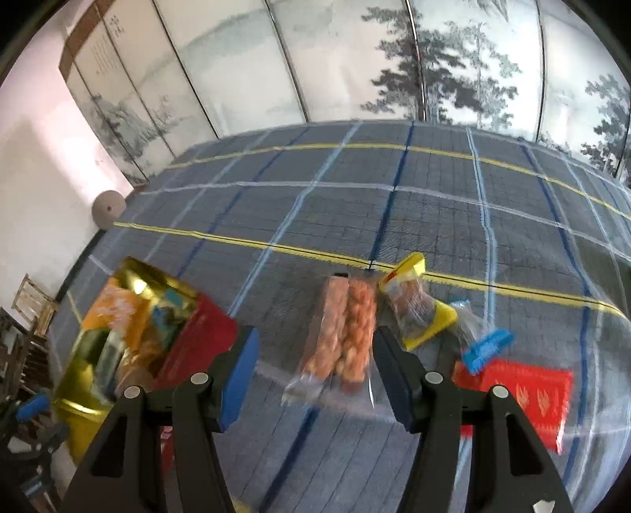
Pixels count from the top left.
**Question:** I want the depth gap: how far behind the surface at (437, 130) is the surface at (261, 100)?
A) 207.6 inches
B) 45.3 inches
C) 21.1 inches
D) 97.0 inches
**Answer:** C) 21.1 inches

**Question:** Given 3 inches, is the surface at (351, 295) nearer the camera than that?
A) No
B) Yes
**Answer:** A) No

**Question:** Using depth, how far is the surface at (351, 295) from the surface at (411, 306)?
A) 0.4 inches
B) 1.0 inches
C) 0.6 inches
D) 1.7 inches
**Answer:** D) 1.7 inches

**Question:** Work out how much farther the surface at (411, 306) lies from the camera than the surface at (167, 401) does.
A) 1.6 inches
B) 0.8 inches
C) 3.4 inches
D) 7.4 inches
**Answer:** C) 3.4 inches

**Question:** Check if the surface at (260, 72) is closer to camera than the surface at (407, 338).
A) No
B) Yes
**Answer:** A) No

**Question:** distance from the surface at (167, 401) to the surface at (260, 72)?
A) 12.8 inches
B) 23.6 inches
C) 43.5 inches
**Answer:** C) 43.5 inches

